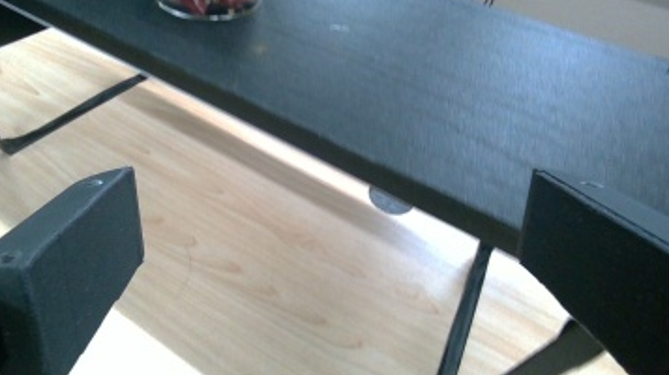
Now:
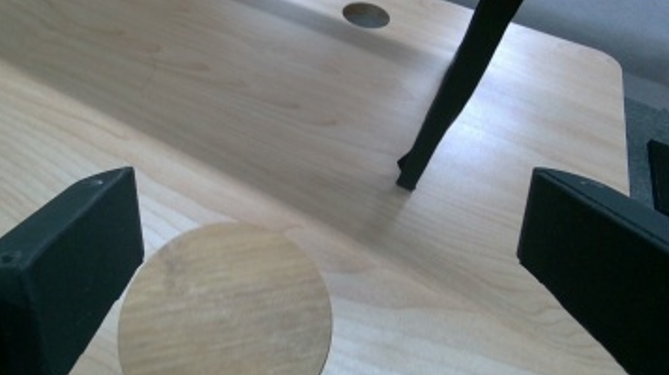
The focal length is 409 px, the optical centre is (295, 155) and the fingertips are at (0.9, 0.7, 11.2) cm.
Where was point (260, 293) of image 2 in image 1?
out of view
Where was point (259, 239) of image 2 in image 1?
out of view
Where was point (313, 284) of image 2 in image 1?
out of view
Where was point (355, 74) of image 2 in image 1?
[380, 277]
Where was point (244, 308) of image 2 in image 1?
out of view
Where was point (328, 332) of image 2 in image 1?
out of view
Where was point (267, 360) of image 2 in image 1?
out of view
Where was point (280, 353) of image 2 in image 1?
out of view
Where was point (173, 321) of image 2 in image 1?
out of view
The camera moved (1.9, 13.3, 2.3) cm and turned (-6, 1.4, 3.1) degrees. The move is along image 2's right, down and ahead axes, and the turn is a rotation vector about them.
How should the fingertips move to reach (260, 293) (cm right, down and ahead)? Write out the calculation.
Same point in image 1: out of view, so can't triangulate
Depth by eye: about 13.0 cm
Right of the camera = (x - centre x) * depth / focal length = (260 - 295) * 13.0 / 409 = -1.1 cm
Down from the camera = (y - centre y) * depth / focal length = (293 - 155) * 13.0 / 409 = 4.4 cm
From the fingertips = (right, down, depth) - fingertips = (-1.1, 4.4, 13.0) - (0.9, 0.7, 11.2) = (-2.0, 3.7, 1.8) cm
Would closing now pinch that exact spot? no
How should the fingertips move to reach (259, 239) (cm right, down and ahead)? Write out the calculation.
Same point in image 1: out of view, so can't triangulate
Depth by eye: about 14.3 cm
Right of the camera = (x - centre x) * depth / focal length = (259 - 295) * 14.3 / 409 = -1.3 cm
Down from the camera = (y - centre y) * depth / focal length = (239 - 155) * 14.3 / 409 = 2.9 cm
From the fingertips = (right, down, depth) - fingertips = (-1.3, 2.9, 14.3) - (0.9, 0.7, 11.2) = (-2.2, 2.2, 3.1) cm
Would closing now pinch that exact spot? no
